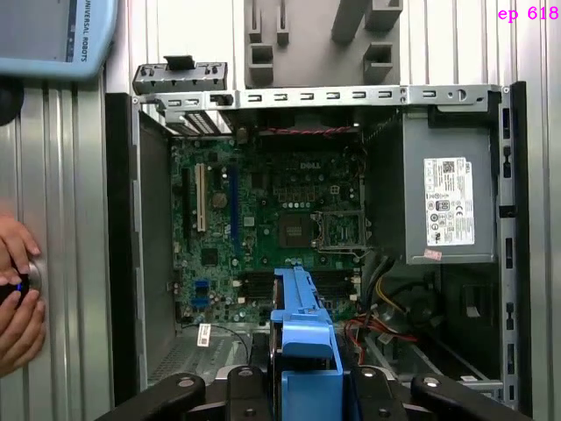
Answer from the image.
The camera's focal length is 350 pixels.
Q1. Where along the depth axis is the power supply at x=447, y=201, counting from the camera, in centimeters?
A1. 30.6 centimetres

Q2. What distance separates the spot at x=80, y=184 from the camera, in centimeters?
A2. 47.0 centimetres

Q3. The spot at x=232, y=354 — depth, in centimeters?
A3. 39.5 centimetres

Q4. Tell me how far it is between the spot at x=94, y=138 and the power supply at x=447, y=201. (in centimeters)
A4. 44.3 centimetres

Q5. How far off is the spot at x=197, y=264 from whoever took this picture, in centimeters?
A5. 44.9 centimetres

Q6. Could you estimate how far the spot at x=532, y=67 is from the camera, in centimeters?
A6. 46.4 centimetres

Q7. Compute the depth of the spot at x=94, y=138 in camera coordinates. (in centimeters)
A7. 46.9 centimetres

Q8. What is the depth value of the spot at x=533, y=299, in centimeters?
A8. 46.5 centimetres

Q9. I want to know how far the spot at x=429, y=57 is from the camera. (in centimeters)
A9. 46.5 centimetres

